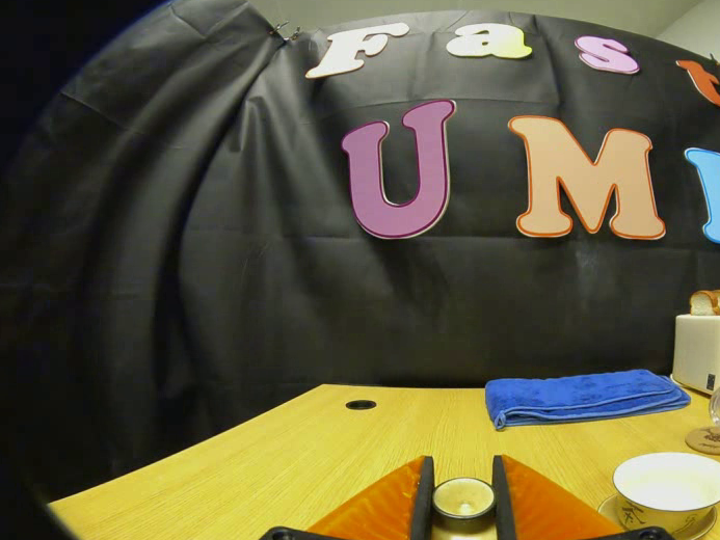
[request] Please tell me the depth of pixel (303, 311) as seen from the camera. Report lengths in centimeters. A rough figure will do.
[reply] Pixel (303, 311) sits about 70 cm away.
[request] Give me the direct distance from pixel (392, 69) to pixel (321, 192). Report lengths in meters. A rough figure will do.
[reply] My estimate is 0.44 m.
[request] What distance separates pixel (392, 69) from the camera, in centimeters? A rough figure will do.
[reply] It's roughly 74 cm from the lens.
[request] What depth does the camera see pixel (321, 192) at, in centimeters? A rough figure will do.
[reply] 73 cm or so.
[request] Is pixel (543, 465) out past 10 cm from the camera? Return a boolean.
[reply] true
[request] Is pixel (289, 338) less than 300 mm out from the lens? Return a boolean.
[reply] false
